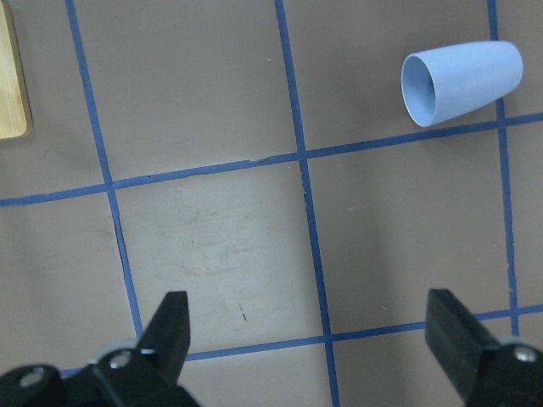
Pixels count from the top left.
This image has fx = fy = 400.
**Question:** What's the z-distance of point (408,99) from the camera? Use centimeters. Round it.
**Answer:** about 46 centimeters

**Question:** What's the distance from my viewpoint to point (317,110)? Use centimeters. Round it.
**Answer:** about 47 centimeters

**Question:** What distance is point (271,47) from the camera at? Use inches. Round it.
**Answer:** about 18 inches

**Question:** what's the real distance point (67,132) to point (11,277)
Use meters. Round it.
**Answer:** about 0.20 meters

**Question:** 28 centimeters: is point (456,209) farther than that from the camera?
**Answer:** yes

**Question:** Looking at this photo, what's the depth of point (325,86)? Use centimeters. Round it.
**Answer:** about 47 centimeters

